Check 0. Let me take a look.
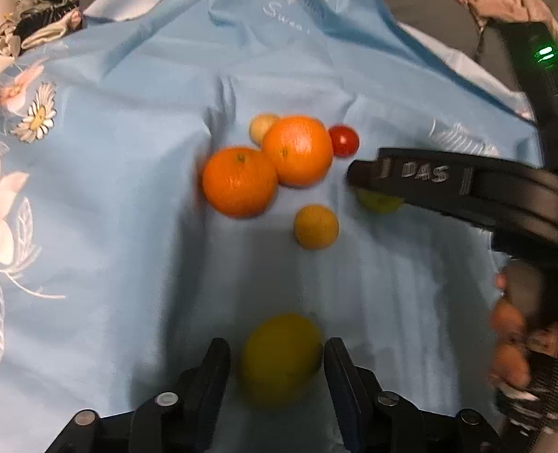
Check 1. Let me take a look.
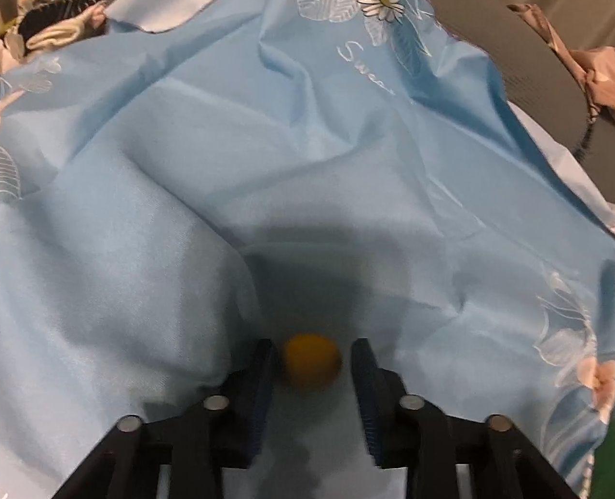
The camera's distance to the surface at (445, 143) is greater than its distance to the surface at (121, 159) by 6.1 inches.
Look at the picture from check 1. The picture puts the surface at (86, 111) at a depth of 5.5 inches.
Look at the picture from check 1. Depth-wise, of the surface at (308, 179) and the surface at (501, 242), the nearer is the surface at (308, 179).
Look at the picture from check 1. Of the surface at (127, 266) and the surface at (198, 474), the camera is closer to the surface at (198, 474).
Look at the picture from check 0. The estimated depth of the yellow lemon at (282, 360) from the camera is 3.9 inches.
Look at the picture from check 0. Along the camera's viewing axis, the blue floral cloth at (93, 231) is 5.6 inches out.
